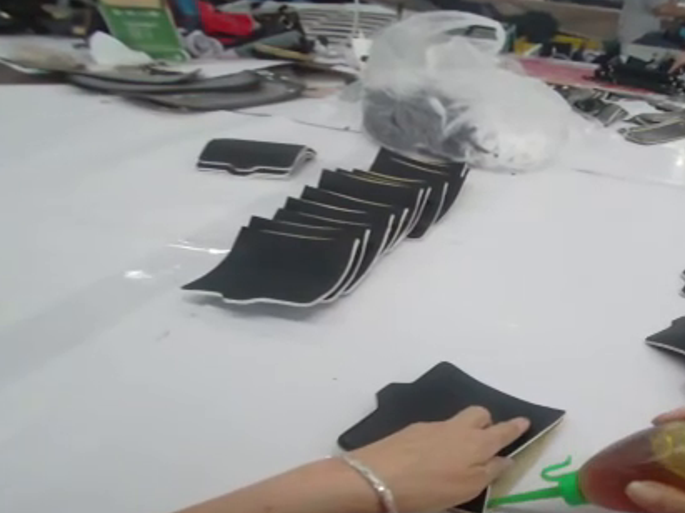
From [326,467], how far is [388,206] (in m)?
0.45

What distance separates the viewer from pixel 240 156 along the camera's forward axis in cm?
87.2

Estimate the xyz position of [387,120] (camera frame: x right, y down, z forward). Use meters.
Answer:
(0.082, -0.284, 0.948)

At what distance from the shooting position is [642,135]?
1.09 meters

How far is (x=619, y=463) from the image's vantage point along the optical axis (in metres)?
0.23

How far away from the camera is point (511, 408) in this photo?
359 mm

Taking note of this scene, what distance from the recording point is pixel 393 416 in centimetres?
36.3

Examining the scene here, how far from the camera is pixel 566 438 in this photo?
0.32 meters

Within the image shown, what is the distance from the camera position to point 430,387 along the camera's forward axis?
0.39m

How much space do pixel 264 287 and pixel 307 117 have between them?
711 millimetres

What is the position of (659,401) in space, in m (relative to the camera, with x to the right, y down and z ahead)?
(0.238, 0.144, 0.341)

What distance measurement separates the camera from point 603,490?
0.746 feet

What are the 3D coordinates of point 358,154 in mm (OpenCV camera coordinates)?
(36, -212, 949)

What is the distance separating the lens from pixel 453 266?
0.59 meters
